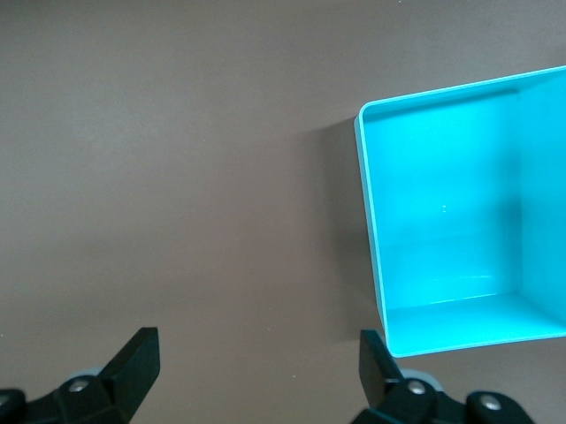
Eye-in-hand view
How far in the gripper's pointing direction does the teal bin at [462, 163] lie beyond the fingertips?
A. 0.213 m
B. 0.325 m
B
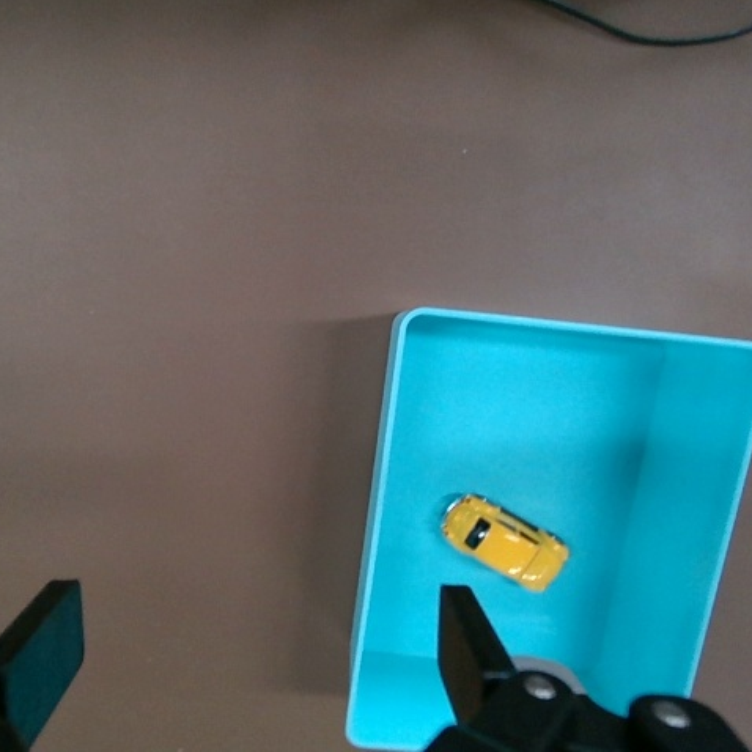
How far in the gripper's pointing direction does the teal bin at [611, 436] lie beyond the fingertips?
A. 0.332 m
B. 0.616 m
A
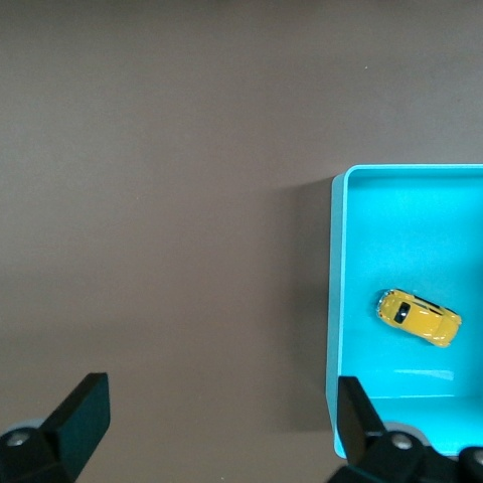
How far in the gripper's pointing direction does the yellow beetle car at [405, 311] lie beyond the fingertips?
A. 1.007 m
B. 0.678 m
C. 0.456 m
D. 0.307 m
D
